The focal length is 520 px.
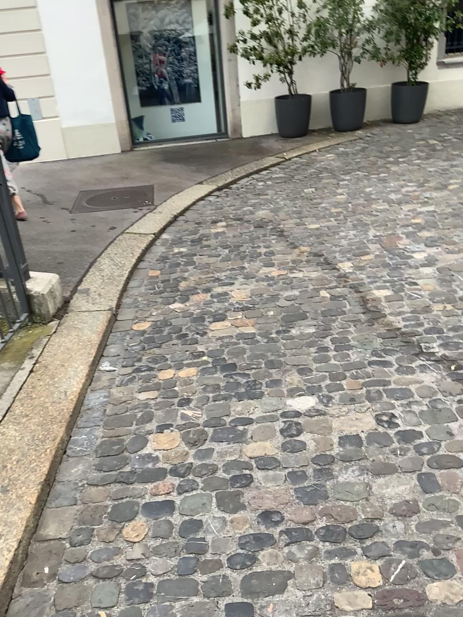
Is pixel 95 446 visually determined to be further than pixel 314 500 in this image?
Yes

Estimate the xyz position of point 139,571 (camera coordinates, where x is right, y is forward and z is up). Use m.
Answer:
(-0.29, 1.69, -0.84)

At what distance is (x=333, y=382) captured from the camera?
2.46 m

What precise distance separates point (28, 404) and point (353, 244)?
2.59 m

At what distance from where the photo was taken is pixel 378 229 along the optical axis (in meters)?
4.20

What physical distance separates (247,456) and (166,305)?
149 centimetres

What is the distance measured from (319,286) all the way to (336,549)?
1.95 m

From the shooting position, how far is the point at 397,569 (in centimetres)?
160

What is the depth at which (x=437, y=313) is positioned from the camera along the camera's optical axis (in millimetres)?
3010

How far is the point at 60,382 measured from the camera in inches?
102

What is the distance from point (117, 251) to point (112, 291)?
774 mm

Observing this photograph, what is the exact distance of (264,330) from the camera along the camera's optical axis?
296 centimetres

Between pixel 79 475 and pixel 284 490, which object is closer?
pixel 284 490

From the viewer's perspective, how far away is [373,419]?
2214mm

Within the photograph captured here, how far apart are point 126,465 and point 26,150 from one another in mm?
1956

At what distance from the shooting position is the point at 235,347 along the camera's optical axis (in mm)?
2837

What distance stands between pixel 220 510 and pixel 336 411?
69cm

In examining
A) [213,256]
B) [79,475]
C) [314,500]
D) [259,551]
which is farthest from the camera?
[213,256]

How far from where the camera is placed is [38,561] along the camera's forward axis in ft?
5.80

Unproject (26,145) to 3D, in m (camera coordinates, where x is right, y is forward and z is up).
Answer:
(-1.19, 3.03, 0.94)

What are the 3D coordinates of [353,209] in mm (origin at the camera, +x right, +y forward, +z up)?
(1077, 4630, 872)

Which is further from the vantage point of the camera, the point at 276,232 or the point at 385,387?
the point at 276,232

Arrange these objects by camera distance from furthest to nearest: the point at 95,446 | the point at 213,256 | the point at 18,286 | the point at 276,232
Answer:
the point at 276,232 → the point at 213,256 → the point at 18,286 → the point at 95,446
